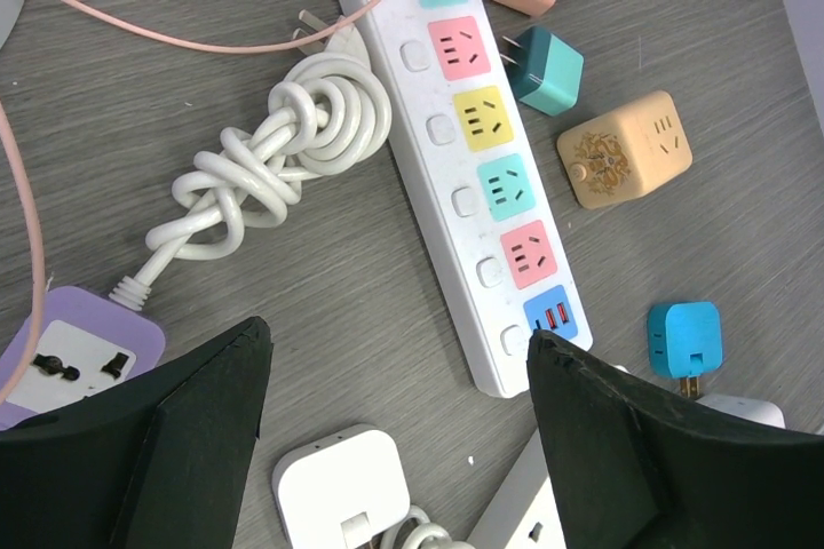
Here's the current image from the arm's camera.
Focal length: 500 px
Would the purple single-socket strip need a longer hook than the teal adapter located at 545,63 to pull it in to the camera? no
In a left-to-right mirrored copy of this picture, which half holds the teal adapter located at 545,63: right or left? left
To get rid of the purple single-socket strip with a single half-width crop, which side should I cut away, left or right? left
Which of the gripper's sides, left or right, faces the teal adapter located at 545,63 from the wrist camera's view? right
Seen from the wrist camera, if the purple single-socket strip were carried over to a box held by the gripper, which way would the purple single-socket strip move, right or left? right
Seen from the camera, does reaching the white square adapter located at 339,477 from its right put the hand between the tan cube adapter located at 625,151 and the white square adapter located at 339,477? yes
